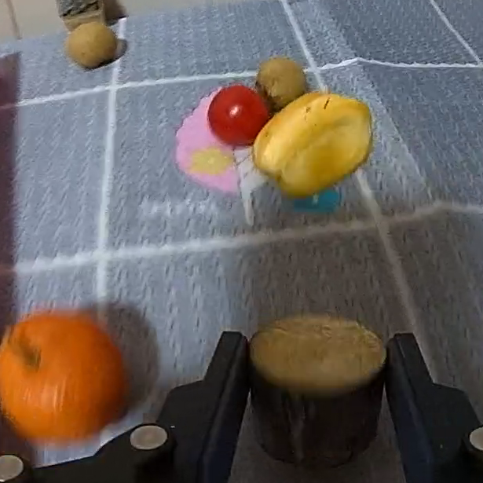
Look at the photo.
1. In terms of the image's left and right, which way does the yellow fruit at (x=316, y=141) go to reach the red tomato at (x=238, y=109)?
Left.
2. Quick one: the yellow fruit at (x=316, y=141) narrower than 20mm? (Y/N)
N.
